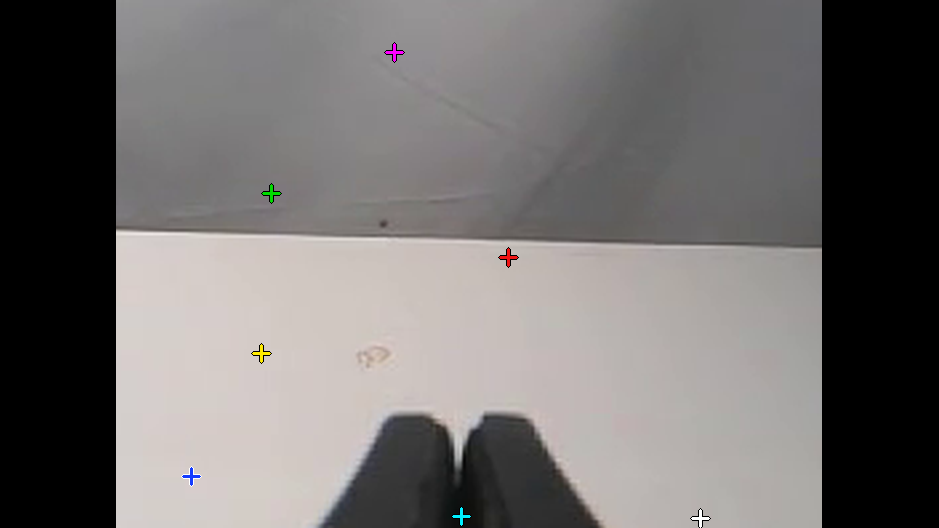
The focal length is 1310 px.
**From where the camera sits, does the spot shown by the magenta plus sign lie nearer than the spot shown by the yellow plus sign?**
no

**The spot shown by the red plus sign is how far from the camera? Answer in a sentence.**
The spot shown by the red plus sign lies at roughly 713 millimeters from the camera.

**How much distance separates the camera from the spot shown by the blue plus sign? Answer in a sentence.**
Seen from the camera, the spot shown by the blue plus sign lies at a depth of 505 millimeters.

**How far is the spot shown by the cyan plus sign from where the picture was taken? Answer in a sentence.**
Judging by eye, the spot shown by the cyan plus sign is 101 millimeters from the camera.

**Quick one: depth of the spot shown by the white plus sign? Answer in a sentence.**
From where the picture was taken, the spot shown by the white plus sign is about 509 millimeters away.

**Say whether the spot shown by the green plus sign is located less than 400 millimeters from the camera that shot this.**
no

